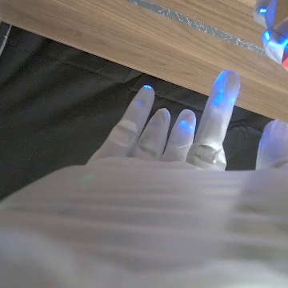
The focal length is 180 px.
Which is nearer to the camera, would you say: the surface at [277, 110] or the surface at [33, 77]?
surface at [277, 110]
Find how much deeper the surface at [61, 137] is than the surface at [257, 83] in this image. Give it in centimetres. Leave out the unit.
16.8
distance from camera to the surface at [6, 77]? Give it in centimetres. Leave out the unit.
60.1
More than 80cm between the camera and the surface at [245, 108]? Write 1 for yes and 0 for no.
0
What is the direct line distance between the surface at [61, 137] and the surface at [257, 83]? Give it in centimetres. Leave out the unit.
57.5
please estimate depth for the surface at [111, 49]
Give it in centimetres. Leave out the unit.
52.0
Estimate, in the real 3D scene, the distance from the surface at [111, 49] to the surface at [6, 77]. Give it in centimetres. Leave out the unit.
31.9
